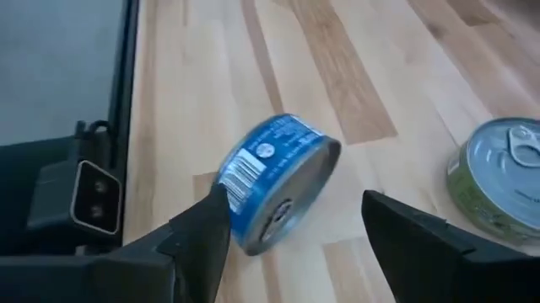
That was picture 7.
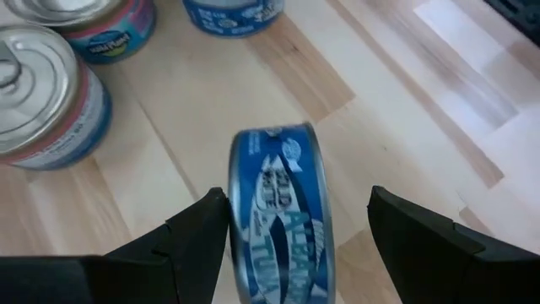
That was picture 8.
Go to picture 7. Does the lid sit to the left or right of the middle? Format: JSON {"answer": "right"}
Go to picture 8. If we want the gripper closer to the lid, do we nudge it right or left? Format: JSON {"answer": "left"}
